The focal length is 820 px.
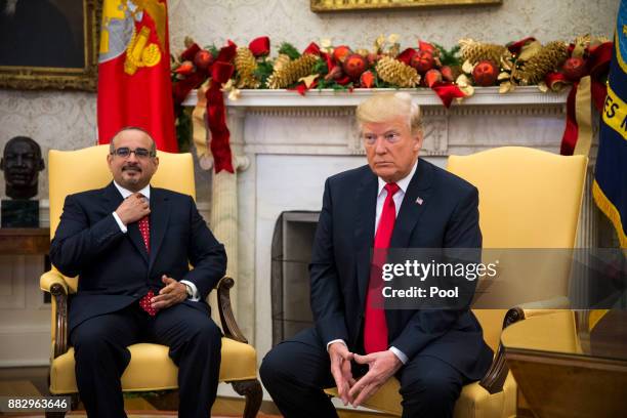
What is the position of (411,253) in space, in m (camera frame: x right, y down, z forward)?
(0.33, 0.15, 2.74)

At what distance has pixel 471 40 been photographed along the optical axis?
4008 mm

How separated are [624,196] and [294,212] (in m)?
1.82

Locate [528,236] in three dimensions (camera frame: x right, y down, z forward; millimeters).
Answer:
(868, 110, 3299)

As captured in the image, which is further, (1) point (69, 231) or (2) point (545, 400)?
(1) point (69, 231)

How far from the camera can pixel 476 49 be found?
3.96 meters

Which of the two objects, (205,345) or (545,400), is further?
(205,345)

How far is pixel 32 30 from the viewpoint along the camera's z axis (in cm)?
486

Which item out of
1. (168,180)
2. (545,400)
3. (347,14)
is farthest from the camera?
(347,14)

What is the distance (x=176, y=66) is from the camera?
14.9ft

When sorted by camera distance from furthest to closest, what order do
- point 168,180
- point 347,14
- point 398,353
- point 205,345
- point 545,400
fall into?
1. point 347,14
2. point 168,180
3. point 205,345
4. point 398,353
5. point 545,400

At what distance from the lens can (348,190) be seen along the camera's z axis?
291 centimetres

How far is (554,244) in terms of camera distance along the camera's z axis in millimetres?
3240

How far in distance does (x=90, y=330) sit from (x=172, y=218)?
25.6 inches

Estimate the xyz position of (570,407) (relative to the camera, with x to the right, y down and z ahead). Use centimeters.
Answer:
(58, 45, 184)

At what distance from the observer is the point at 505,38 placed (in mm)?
4414

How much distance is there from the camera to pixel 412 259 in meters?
2.74

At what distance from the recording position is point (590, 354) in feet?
5.97

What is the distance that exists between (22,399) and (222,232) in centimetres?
147

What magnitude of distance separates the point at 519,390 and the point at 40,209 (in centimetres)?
351

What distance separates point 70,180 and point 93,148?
0.20 m

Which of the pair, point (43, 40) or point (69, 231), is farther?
point (43, 40)

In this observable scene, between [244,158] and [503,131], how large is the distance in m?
1.44
